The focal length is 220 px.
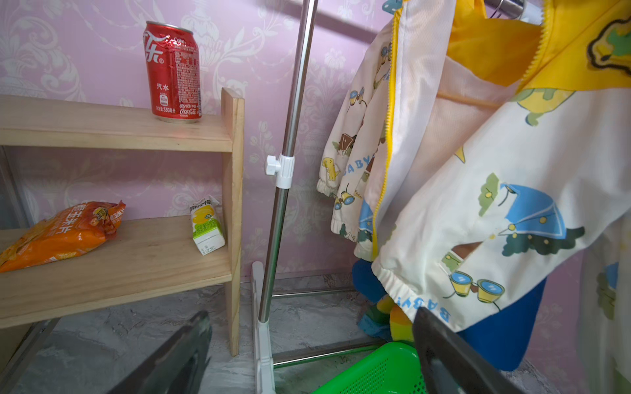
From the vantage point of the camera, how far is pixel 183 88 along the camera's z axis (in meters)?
0.309

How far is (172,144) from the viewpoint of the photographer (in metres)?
0.263

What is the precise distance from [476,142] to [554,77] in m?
0.069

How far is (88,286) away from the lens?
1.048 ft

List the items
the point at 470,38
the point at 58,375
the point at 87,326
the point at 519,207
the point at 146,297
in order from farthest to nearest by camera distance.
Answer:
the point at 87,326 → the point at 58,375 → the point at 146,297 → the point at 470,38 → the point at 519,207

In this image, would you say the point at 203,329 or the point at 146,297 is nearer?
the point at 203,329

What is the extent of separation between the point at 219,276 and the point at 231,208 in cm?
12.0

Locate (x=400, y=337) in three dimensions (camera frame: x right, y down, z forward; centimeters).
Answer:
(18.5, 28.4, 46.6)

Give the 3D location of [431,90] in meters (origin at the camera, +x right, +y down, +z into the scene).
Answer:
(0.142, -0.116, 0.264)

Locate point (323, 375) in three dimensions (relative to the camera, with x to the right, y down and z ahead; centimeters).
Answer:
(2.2, 36.3, 47.2)

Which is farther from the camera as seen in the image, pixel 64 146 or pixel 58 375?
pixel 58 375

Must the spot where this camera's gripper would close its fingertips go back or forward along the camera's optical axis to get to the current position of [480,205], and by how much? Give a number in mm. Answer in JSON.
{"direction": "forward", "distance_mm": 129}

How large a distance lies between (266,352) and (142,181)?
0.435 m

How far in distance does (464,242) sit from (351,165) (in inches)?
8.19

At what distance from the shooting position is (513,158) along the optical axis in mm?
209

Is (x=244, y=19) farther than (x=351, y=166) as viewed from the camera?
Yes

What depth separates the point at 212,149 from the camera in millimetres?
284

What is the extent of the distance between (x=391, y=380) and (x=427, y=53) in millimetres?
554

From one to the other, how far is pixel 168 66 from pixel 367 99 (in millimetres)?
297

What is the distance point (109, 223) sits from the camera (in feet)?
1.231

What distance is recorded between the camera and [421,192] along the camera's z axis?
251mm

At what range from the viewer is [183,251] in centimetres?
40.7

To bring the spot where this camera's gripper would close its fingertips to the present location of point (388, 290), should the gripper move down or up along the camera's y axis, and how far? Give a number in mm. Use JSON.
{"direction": "down", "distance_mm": 59}

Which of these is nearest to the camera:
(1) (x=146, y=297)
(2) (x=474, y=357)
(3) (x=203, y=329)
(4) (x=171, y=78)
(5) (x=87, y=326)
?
(2) (x=474, y=357)

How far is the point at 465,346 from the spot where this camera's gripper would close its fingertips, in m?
0.055

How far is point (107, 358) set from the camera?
1.383ft

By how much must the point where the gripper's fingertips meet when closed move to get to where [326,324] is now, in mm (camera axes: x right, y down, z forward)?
(36, 270, 483)
